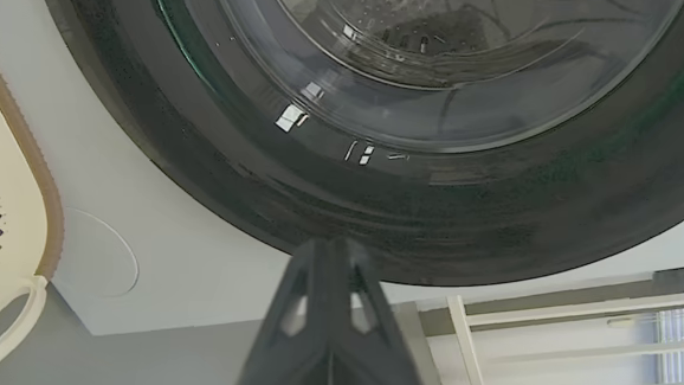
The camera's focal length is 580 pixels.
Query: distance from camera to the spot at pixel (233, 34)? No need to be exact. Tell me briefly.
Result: About 34 centimetres.
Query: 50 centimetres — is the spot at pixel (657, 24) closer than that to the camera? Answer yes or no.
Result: yes
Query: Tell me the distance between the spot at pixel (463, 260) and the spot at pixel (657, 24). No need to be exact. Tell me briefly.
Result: I get 18 centimetres.
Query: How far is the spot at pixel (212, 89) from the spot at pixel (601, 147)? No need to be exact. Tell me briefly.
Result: 23 centimetres or so.
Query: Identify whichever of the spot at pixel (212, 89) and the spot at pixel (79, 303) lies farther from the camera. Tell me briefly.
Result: That's the spot at pixel (79, 303).
